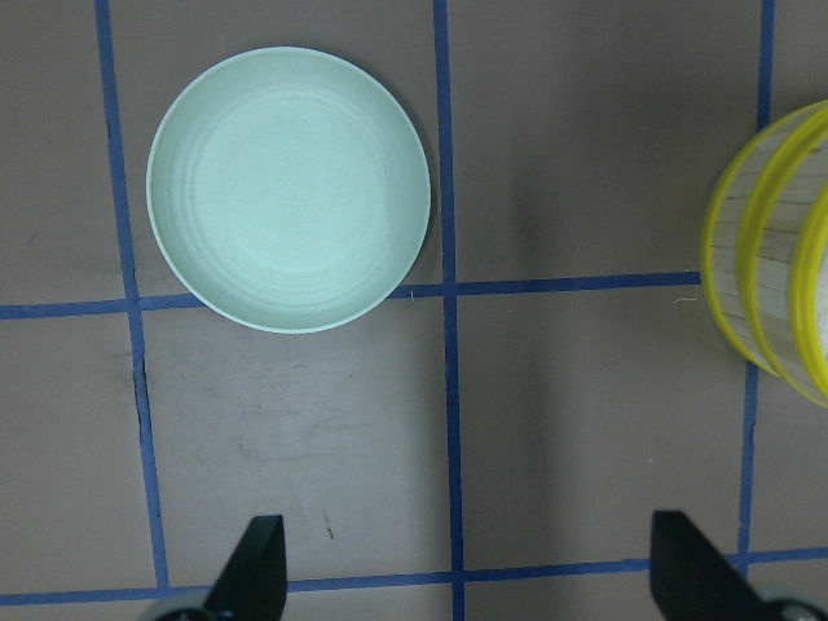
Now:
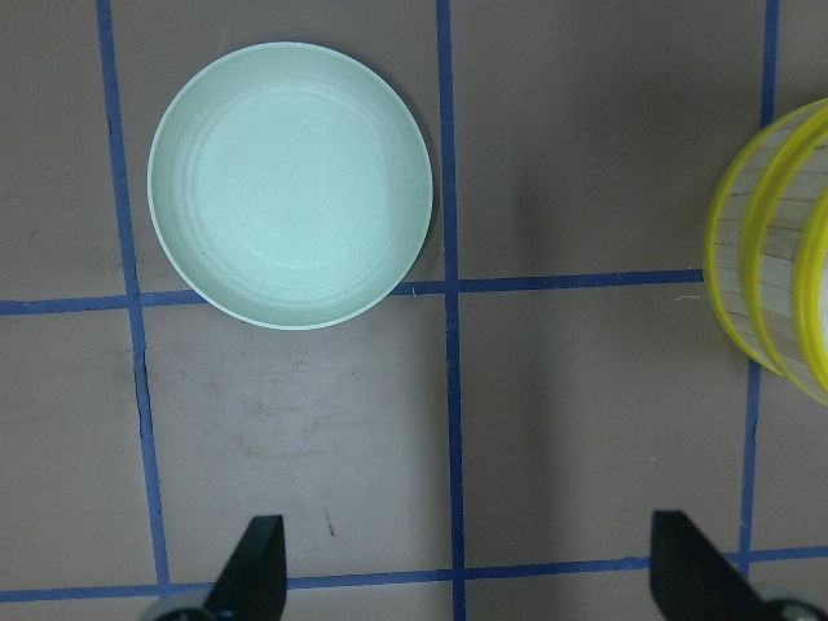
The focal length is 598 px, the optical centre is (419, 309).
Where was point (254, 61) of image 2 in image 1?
[252, 65]
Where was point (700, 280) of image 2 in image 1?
[698, 282]
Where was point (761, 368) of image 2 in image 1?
[758, 369]
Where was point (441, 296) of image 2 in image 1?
[440, 299]
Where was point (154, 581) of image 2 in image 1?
[153, 584]
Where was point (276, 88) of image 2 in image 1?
[274, 92]
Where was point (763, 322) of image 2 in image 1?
[761, 324]
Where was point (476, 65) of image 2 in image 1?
[474, 69]
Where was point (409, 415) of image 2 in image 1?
[408, 418]
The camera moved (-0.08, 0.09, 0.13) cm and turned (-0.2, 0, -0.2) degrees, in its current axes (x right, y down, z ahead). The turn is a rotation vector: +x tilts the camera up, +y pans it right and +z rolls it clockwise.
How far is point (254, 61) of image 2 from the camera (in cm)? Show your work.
Same point in image 1: (252, 65)
Lens distortion: small
With the camera's turn undone = (252, 65) rotated by (0.2, 0, 0.2) degrees = (253, 62)
Disparity in x = 253 - 254 = -1 px, too small to triangulate
Estimated depth ≈ 41.8 cm
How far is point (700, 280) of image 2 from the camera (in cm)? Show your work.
Same point in image 1: (698, 282)
Lens distortion: small
With the camera's turn undone = (698, 282) rotated by (0.2, 0, 0.2) degrees = (698, 281)
Disparity in x = 698 - 700 = -2 px, too small to triangulate
Estimated depth ≈ 47.0 cm
